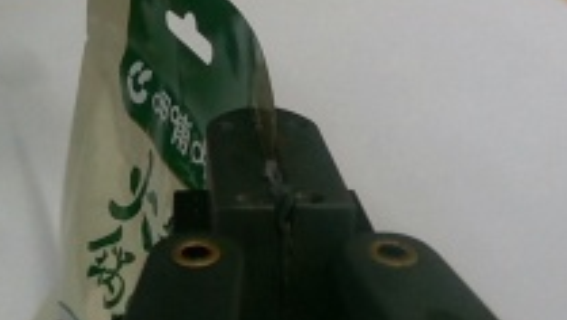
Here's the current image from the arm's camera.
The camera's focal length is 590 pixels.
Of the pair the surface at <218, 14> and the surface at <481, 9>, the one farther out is the surface at <481, 9>.
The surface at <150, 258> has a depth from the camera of 0.070 meters.
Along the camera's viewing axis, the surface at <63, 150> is 0.301 meters out.
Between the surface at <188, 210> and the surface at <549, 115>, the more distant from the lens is the surface at <549, 115>.
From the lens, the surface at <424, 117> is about 0.341 meters away.
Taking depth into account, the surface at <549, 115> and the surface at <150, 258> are 0.329 meters apart.
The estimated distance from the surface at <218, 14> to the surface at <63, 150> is 0.210 meters.
